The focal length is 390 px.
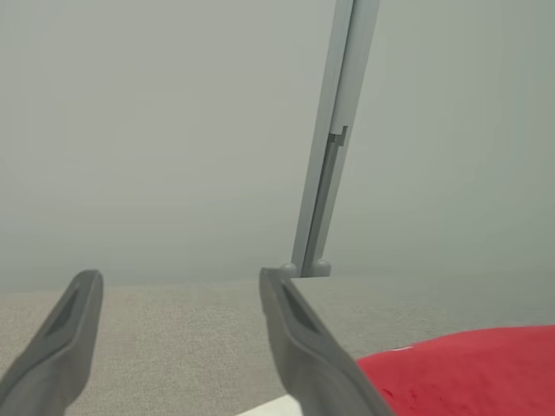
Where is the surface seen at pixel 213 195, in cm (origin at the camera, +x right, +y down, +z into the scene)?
(-11.0, -2.1, 69.2)

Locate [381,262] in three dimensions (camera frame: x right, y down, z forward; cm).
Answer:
(21.5, 11.9, 89.3)

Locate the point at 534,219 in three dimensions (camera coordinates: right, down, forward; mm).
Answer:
(550, 30, 986)

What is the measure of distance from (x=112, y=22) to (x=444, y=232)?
75.2 centimetres

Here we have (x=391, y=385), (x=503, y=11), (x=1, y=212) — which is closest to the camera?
(x=391, y=385)

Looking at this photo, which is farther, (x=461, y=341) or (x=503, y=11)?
(x=503, y=11)

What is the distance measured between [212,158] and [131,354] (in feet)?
1.387

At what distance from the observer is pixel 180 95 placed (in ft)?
2.021

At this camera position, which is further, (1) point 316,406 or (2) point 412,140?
(2) point 412,140

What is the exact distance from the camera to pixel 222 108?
64.9 centimetres

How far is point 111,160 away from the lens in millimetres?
604

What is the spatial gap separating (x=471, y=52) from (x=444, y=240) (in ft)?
1.202

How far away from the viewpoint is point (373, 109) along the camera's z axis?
2.491 ft

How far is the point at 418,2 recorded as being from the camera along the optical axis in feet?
2.357

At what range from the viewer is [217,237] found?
72.3 centimetres

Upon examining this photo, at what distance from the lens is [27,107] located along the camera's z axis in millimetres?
532

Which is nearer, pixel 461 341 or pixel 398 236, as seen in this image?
pixel 461 341

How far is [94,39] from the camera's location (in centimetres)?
54.4

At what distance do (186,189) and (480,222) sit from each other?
63.8cm

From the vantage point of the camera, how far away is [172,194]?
0.662 meters

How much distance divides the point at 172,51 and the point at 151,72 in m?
0.044

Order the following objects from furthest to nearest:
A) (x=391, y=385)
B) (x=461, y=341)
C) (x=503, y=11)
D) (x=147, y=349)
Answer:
1. (x=503, y=11)
2. (x=147, y=349)
3. (x=461, y=341)
4. (x=391, y=385)

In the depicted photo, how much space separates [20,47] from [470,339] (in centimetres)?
61.4
